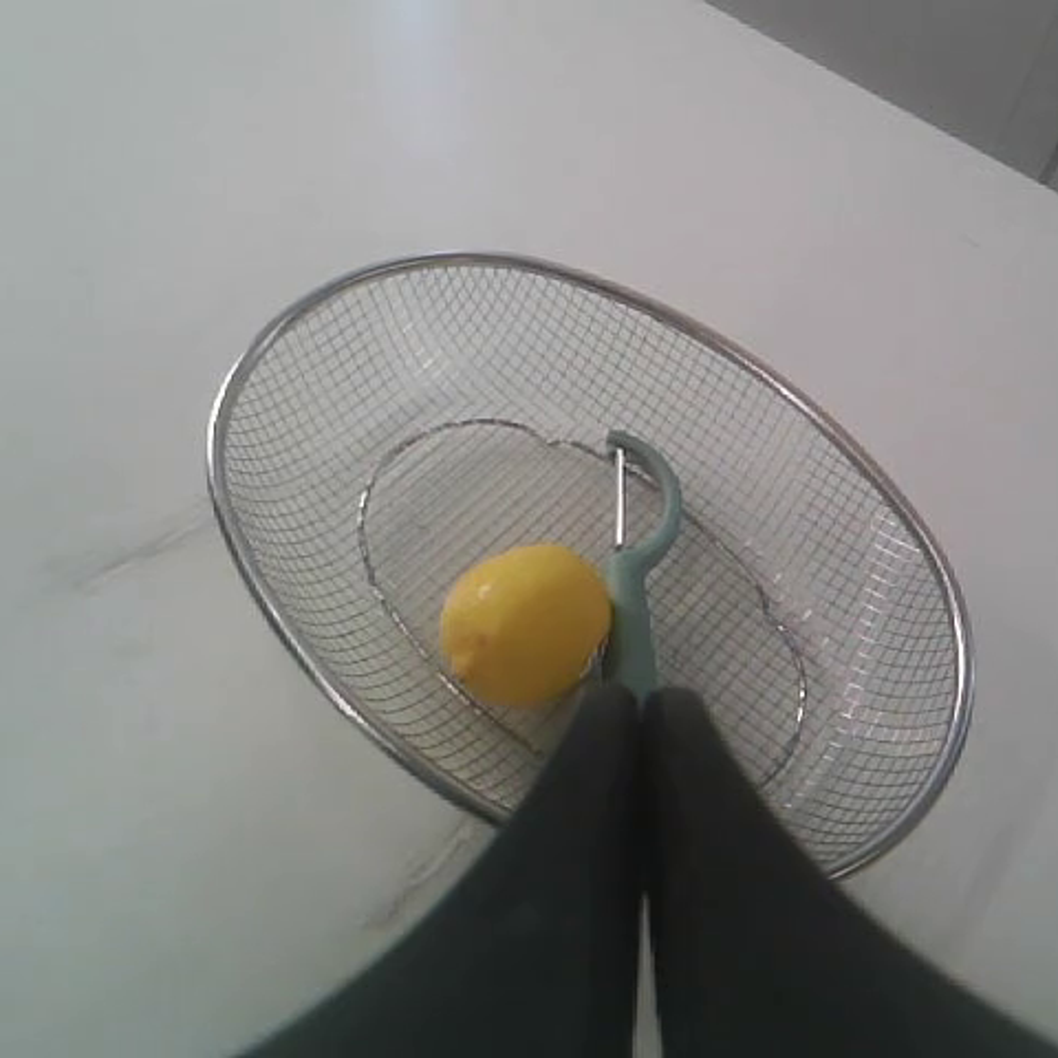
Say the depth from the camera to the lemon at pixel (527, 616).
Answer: Approximately 39.0 cm.
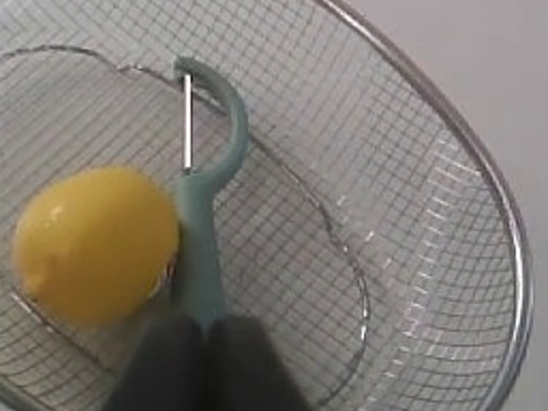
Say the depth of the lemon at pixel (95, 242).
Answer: Approximately 38.8 cm.
